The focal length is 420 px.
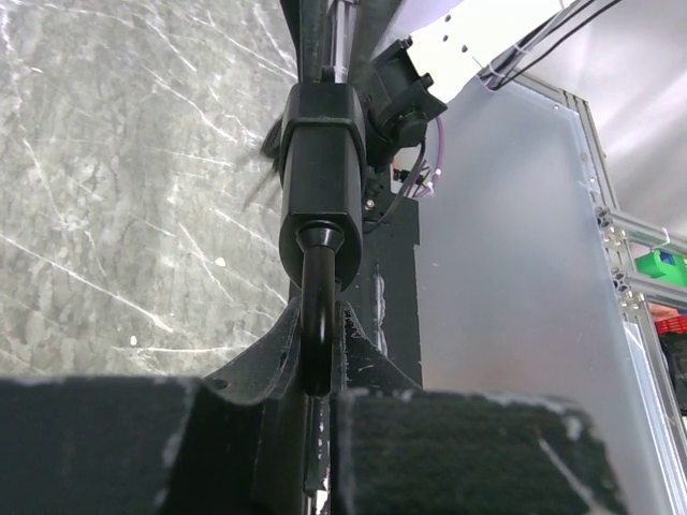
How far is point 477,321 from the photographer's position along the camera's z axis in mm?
522

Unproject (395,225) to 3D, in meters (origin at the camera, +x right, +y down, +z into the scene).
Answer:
(0.066, -0.043, 0.524)

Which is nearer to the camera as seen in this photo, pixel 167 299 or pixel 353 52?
pixel 353 52

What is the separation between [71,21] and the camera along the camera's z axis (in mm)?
448

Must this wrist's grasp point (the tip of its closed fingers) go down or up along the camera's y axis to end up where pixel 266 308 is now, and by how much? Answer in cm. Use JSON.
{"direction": "down", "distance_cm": 3.0}

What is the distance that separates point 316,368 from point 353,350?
13 millimetres

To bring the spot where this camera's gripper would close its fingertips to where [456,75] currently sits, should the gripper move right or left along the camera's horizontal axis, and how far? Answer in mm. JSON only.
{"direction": "right", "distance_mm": 117}

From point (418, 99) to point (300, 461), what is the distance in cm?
40.9

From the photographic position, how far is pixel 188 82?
0.481m

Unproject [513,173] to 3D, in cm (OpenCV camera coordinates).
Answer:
(27.7, -14.1, 67.7)

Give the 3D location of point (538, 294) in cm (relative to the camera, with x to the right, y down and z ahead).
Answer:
(27.8, 4.9, 59.2)

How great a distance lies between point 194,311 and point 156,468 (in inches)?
14.94

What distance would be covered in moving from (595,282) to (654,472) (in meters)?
0.270

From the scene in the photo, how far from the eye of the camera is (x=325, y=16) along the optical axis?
0.438 feet

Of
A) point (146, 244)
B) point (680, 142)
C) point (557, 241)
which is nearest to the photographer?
point (146, 244)

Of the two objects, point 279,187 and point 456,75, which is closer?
point 456,75

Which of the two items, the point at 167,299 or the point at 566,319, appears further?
the point at 566,319

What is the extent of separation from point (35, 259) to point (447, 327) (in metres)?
0.418

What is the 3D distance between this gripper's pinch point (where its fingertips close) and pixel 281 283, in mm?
292

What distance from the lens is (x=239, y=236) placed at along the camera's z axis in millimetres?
435

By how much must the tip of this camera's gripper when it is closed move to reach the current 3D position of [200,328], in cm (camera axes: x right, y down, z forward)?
(-12.4, 4.5, 23.5)

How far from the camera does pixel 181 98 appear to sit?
470 mm

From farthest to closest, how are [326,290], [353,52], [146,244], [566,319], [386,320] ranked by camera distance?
[566,319] → [386,320] → [146,244] → [353,52] → [326,290]

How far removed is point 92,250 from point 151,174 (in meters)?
0.097

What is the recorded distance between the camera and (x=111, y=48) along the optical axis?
0.455 m

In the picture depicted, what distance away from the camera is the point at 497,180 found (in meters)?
0.650

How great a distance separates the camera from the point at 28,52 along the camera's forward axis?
1.360ft
